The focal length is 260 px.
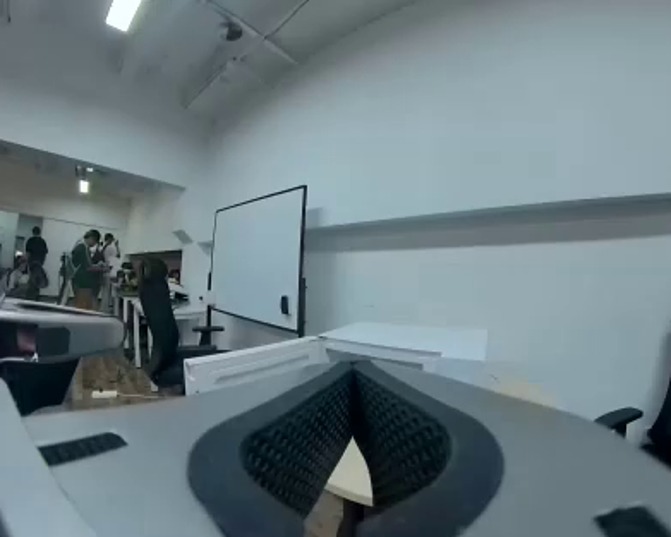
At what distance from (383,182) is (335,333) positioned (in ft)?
2.963

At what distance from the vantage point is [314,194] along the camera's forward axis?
5.390ft

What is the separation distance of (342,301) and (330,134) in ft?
3.575

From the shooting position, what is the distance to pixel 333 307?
1.648 m

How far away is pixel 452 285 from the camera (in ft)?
3.867

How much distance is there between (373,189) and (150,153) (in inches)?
103.13

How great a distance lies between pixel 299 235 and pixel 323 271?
34.0cm

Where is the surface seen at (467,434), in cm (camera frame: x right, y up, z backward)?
(3.4, -4.5, -5.8)

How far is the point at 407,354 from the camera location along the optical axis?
1.848ft

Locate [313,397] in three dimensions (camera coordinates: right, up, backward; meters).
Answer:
(-0.008, -0.044, -0.085)

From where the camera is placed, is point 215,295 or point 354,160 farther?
point 215,295

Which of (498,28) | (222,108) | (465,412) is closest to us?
(465,412)

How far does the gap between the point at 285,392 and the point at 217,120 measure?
364.3 cm

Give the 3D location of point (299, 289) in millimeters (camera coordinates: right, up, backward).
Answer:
(-204, -117, -1474)

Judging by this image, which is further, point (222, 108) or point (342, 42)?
point (222, 108)

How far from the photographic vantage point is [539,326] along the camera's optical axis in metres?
0.912

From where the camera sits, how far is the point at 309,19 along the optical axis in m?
1.434

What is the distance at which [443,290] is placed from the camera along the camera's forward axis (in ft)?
3.963

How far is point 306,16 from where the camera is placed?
1.403 meters

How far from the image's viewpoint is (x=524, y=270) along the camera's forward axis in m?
0.963

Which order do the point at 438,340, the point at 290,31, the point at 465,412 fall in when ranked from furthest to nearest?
the point at 290,31 → the point at 438,340 → the point at 465,412

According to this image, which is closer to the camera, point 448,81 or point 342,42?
point 448,81

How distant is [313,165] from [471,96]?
1.063 m
